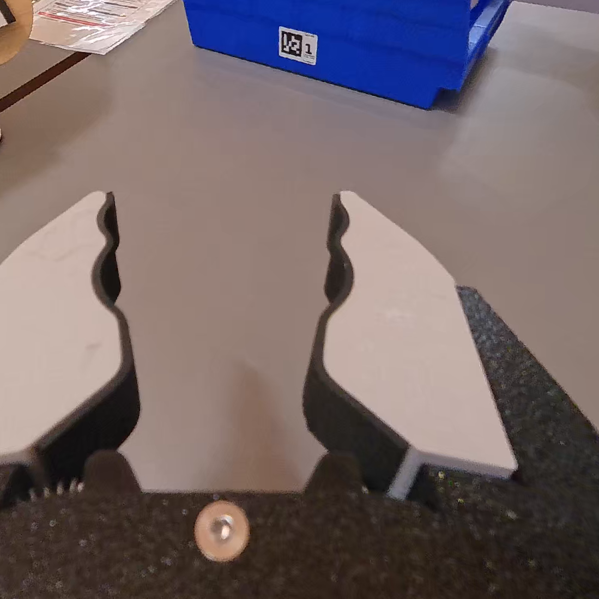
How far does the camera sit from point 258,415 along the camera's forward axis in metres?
0.241

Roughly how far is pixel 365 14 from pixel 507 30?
229 mm

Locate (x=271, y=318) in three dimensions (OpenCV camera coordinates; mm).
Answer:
(-20, 9, 272)

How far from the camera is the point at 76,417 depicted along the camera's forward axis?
63mm

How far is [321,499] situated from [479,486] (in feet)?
0.073

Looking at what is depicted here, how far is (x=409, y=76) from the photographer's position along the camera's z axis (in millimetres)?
370

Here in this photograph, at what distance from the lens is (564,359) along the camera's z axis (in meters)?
0.275

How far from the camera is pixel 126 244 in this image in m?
0.291

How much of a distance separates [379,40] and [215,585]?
396 mm

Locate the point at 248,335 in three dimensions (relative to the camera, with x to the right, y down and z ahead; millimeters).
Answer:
(-33, 20, 264)

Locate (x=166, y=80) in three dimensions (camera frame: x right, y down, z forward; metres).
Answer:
(-0.137, -0.224, 0.404)

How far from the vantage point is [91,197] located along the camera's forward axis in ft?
0.354

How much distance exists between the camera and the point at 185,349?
0.838ft

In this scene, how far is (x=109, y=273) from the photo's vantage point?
0.095m

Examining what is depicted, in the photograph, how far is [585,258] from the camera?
314 millimetres
